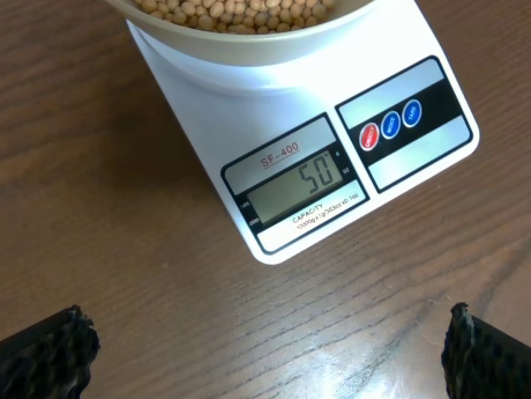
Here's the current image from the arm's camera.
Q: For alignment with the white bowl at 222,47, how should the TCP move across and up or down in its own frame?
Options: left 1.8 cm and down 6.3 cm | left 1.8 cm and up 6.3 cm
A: left 1.8 cm and up 6.3 cm
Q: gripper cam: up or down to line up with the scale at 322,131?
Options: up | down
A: up
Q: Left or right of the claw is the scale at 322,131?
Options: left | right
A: right
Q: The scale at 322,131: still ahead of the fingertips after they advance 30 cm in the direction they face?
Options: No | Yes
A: No
